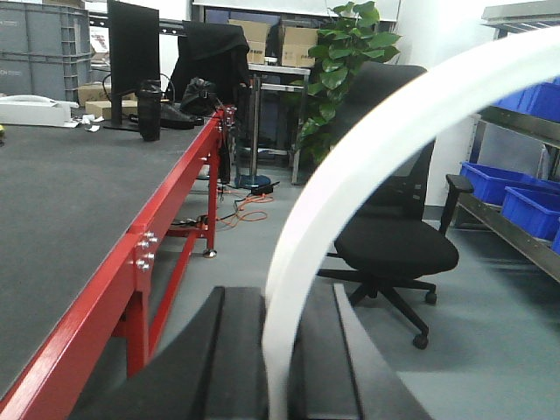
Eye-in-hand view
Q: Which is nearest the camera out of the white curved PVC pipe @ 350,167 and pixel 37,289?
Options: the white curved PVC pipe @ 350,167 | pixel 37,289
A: the white curved PVC pipe @ 350,167
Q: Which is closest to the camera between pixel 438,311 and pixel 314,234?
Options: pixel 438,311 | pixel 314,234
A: pixel 314,234
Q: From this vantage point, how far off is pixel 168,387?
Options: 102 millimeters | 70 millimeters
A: 70 millimeters
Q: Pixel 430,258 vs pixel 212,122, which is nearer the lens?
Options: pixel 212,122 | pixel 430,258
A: pixel 430,258
